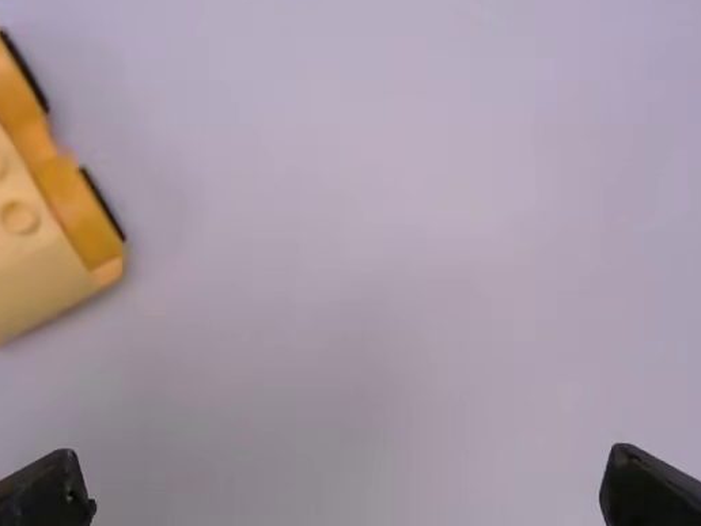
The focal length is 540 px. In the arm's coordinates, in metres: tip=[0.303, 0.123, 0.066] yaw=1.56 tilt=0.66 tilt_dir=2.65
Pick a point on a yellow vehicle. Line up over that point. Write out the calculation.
Yellow vehicle: at (15, 238)
Spot straight below the gripper: (248, 414)
Gap right in the image: about -0.069 m
Gap up in the image: about 0.052 m
Image right, in the arm's axes = (cos(yaw), sin(yaw)) = (cos(1.56), sin(1.56)) = (0.011, 1.000)
Image up, in the arm's axes = (-sin(yaw), cos(yaw)) = (-1.000, 0.011)
Move = gap right * image right + gap up * image up = -0.069 * (0.011, 1.000) + 0.052 * (-1.000, 0.011) = (-0.053, -0.068) m
New position = tip + move = (0.303, 0.123) + (-0.053, -0.068) = (0.250, 0.055) m
Distance to move = sqrt((-0.053)^2 + (-0.068)^2) = 0.086 m
Lined up to begin with (within 0.02 m)? 0.086 >= 0.02, so no
